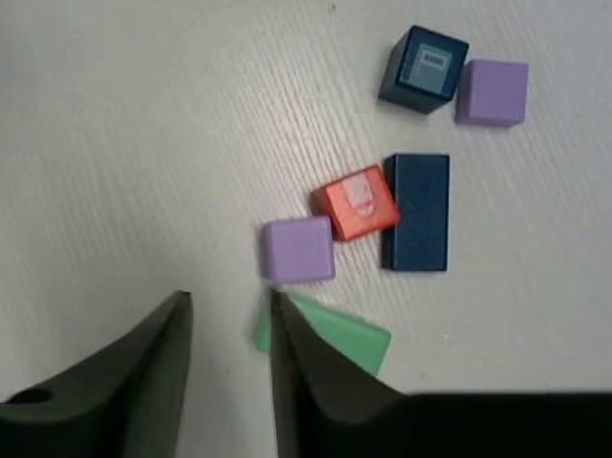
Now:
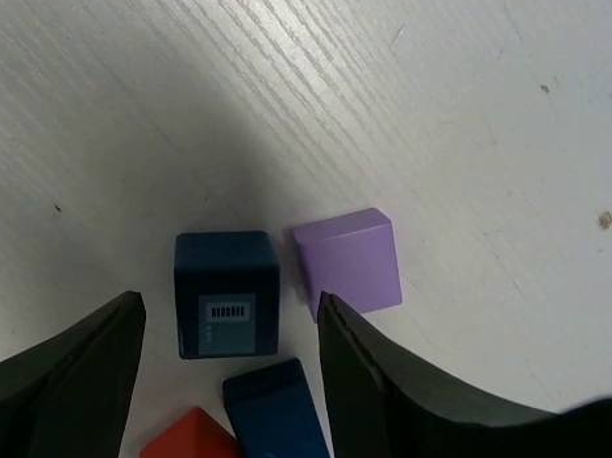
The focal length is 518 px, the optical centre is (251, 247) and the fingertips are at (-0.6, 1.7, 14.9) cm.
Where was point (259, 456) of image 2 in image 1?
[402, 202]
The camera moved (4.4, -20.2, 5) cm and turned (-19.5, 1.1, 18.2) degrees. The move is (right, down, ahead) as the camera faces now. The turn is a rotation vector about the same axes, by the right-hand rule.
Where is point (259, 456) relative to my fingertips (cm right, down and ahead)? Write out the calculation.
In image 1: (402, 202)
Lens distortion: small
Without the rotation = (402, 202) rotated by (19.5, -1.1, -18.2) degrees = (354, -35)
Disparity in y = -35 - 456 = -491 px
Pixels from centre = -35 - 247 = -282 px
Depth = (focal length × move down - pixels from centre × move ahead) / disparity = (518 × (-20.2) - (-282) × 5) / (-491) = (-10463.6 - (-1410)) / (-491) = -9053.6 / (-491) = 18.4 cm
Right of the camera = (x - centre x) × depth / focal length = (259 - 251) × 18.4 / 518 = 0.3 cm
Down from the camera = (y - centre y) × depth / focal length = (456 - 247) × 18.4 / 518 = 7.4 cm
Offset = (right, down, depth) - fingertips = (0.3, 7.4, 18.4) - (-0.6, 1.7, 14.9) = (0.9, 5.7, 3.5) cm
Would the fingertips close on that exact spot? no
